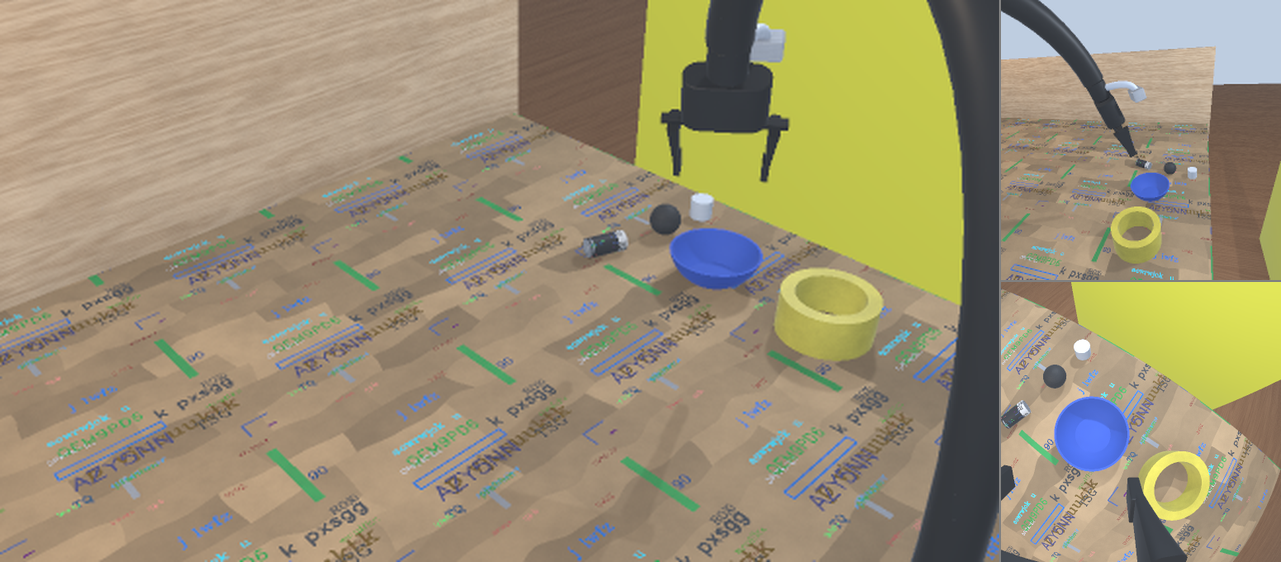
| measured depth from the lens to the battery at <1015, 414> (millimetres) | 225 |
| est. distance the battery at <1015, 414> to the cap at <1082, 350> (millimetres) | 155 |
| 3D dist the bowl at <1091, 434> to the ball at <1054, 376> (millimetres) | 107 |
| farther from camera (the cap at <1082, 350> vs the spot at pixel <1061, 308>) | spot at pixel <1061, 308> |
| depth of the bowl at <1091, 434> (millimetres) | 268 |
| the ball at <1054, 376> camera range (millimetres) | 235 |
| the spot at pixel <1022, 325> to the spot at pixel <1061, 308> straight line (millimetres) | 1109 |
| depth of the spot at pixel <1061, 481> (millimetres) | 251 |
